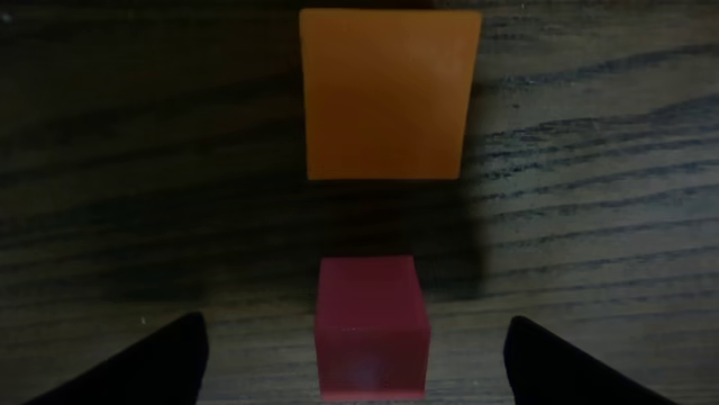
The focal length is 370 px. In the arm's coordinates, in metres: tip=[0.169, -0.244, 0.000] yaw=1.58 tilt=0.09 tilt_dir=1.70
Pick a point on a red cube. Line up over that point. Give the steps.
Red cube: at (371, 326)
Going straight down, the gripper lands at: (352, 338)
Offset right in the picture ≈ 0.003 m
Offset up in the picture ≈ 0.017 m
Picture right, in the arm's axes = (cos(yaw), sin(yaw)) = (cos(1.58), sin(1.58)) = (-0.009, 1.000)
Picture up, in the arm's axes = (-sin(yaw), cos(yaw)) = (-1.000, -0.009)
Move = offset right * picture right + offset up * picture up = 0.003 * (-0.009, 1.000) + 0.017 * (-1.000, -0.009) = (-0.017, 0.003) m
Target = tip + move = (0.169, -0.244) + (-0.017, 0.003) = (0.152, -0.241) m
Length of the move = sqrt((-0.017)^2 + 0.003^2) = 0.017 m
Lined up already (within 0.02 m)? 0.017 < 0.02, so yes
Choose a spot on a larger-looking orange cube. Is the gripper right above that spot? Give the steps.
Larger-looking orange cube: at (387, 92)
Going straight down, the gripper lands at: (352, 338)
Offset right in the picture ≈ 0.006 m
Offset up in the picture ≈ 0.065 m
Picture right, in the arm's axes = (cos(yaw), sin(yaw)) = (cos(1.58), sin(1.58)) = (-0.009, 1.000)
Picture up, in the arm's axes = (-sin(yaw), cos(yaw)) = (-1.000, -0.009)
Move = offset right * picture right + offset up * picture up = 0.006 * (-0.009, 1.000) + 0.065 * (-1.000, -0.009) = (-0.065, 0.005) m
Target = tip + move = (0.169, -0.244) + (-0.065, 0.005) = (0.104, -0.239) m
Length of the move = sqrt((-0.065)^2 + 0.005^2) = 0.065 m
Lined up (within 0.02 m)? 0.065 >= 0.02, so no
